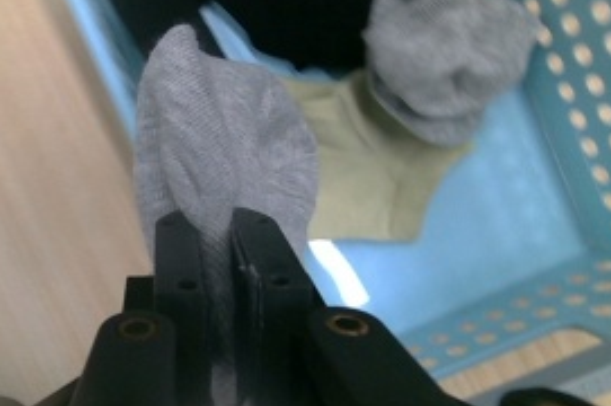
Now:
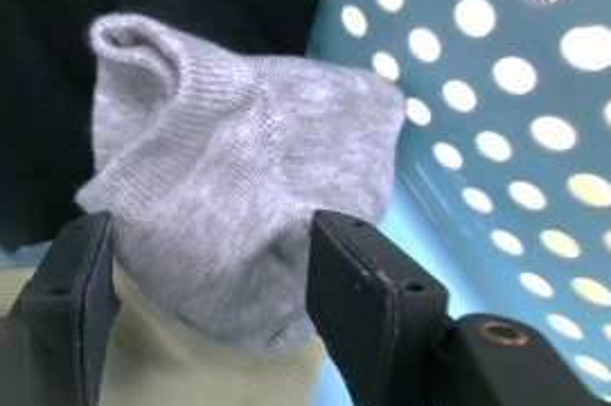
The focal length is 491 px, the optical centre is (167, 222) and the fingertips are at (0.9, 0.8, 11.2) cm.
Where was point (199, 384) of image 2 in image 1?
[378, 163]
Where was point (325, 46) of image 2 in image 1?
out of view
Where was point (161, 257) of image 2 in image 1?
[402, 65]
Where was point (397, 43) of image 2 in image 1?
out of view
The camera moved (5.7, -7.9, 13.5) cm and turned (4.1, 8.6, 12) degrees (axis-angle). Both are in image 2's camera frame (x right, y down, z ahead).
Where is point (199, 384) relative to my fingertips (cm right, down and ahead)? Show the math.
Match in image 1: (378, 163)
Lens distortion: small
Without the rotation = (378, 163) rotated by (-4.1, -8.6, -12) degrees = (282, 168)
Shift in y = 168 - 384 = -216 px
Pixels from centre = 168 - 222 = -54 px
Depth = (focal length · move down - pixels from centre · move ahead) / shift = (491 · (-7.9) - (-54) · 13.5) / (-216) = (-3878.9 - (-729)) / (-216) = -3149.9 / (-216) = 14.6 cm
Right of the camera = (x - centre x) · depth / focal length = (199 - 167) · 14.6 / 491 = 1.0 cm
Down from the camera = (y - centre y) · depth / focal length = (384 - 222) · 14.6 / 491 = 4.8 cm
From the fingertips = (right, down, depth) - fingertips = (1.0, 4.8, 14.6) - (0.9, 0.8, 11.2) = (0.1, 4.0, 3.4) cm
Between the fingers? no
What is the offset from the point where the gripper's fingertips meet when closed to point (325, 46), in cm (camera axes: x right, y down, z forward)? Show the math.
Match in image 1: out of view, so can't triangulate
Depth by eye ≈ 14.5 cm
Right of the camera = (x - centre x) · depth / focal length = (325 - 167) · 14.5 / 491 = 4.7 cm
Down from the camera = (y - centre y) · depth / focal length = (46 - 222) · 14.5 / 491 = -5.2 cm
From the fingertips = (right, down, depth) - fingertips = (4.7, -5.2, 14.5) - (0.9, 0.8, 11.2) = (3.8, -6.0, 3.3) cm
Between the fingers? no
